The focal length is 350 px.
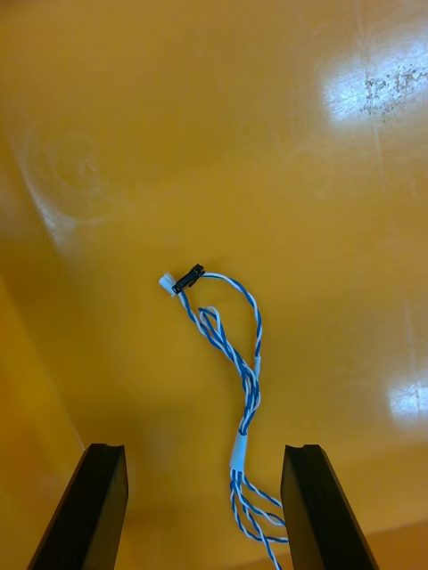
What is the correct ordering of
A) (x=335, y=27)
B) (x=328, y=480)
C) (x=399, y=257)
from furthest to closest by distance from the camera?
(x=399, y=257), (x=335, y=27), (x=328, y=480)

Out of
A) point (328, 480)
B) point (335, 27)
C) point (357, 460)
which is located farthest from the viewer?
point (357, 460)

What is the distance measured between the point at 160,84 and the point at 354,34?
6.9 cm

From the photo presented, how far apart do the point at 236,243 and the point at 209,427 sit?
0.085m

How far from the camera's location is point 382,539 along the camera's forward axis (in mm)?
178

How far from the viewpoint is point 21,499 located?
0.405 feet

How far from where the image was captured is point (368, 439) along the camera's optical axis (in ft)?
0.537

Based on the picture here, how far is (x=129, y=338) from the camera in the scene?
0.149 metres

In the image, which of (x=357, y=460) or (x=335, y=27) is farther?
(x=357, y=460)

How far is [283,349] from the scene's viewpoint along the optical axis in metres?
0.150

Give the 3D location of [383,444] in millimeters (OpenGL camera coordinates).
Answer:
(84, -76, -165)

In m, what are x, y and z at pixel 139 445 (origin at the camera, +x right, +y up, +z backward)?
(-0.031, -0.075, -0.164)

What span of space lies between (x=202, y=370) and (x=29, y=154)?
0.109m

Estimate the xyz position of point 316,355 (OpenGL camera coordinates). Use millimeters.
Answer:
(47, -31, -151)

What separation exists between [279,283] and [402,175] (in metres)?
0.061

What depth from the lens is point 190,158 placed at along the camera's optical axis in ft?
0.424

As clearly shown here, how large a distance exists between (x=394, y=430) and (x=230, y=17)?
18.3 centimetres

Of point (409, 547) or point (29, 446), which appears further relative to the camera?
point (409, 547)

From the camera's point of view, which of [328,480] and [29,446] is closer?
[328,480]

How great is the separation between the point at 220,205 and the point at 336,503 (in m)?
0.100

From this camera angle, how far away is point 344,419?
0.160 m

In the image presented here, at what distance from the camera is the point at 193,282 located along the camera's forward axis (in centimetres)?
13.7

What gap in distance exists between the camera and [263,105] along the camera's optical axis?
0.125 metres
